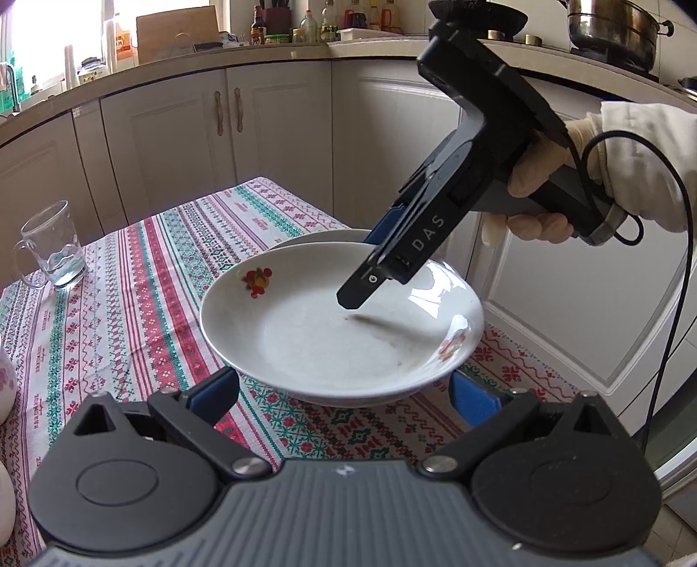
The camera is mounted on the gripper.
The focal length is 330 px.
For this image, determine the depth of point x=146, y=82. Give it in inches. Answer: 24.4 in.
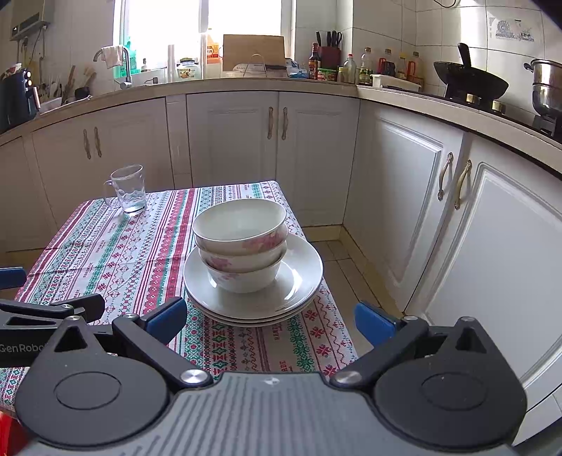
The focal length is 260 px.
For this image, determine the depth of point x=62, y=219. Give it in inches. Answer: 42.2 in.
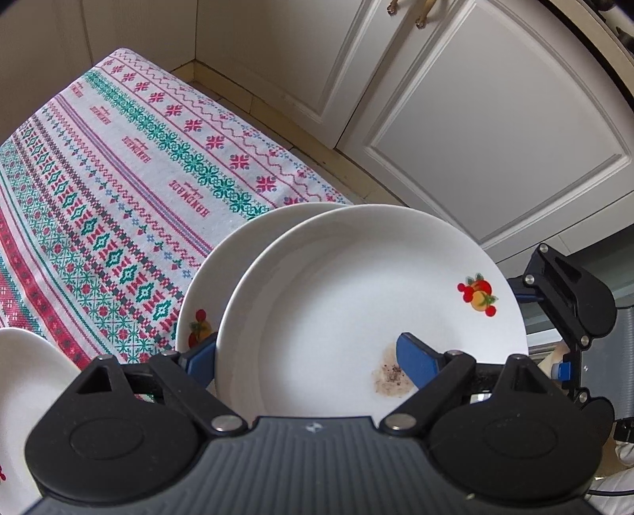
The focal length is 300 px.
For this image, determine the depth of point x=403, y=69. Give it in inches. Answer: 20.2 in.
